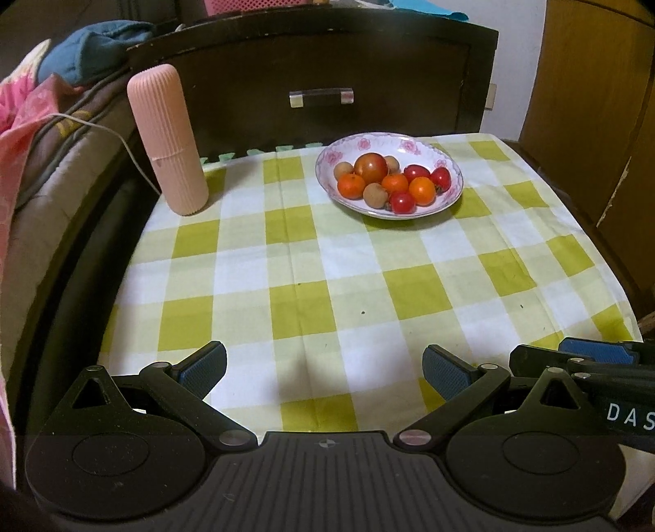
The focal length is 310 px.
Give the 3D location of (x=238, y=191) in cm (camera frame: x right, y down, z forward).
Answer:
(-11.6, -11.3, 38.3)

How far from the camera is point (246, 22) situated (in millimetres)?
283

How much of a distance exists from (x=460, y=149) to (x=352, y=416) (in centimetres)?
42.2

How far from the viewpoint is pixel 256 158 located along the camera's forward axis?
16.78 inches

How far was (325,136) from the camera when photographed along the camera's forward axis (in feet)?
1.444

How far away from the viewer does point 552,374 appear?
3.00 inches

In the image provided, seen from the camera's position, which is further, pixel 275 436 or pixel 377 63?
pixel 377 63

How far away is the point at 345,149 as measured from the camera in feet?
1.293

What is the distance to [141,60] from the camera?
11.42 inches

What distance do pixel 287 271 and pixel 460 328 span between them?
0.573ft

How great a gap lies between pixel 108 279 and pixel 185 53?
1.028ft

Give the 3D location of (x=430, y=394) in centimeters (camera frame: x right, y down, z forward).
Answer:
(8.3, 9.4, 22.3)

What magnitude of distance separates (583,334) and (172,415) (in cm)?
35.4

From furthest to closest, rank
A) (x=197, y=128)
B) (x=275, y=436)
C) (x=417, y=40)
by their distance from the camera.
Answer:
(x=197, y=128), (x=417, y=40), (x=275, y=436)

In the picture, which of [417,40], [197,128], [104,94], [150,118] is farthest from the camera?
[197,128]

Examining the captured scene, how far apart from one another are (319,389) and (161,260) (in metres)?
0.226

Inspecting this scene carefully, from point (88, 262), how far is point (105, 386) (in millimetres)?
278

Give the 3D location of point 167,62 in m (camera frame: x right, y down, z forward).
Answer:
(-0.223, -0.300, 0.305)

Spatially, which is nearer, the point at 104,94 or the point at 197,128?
the point at 104,94

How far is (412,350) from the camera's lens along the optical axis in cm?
24.7

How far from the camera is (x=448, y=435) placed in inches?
2.38

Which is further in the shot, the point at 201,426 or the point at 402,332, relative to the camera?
the point at 402,332

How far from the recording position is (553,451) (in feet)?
0.147
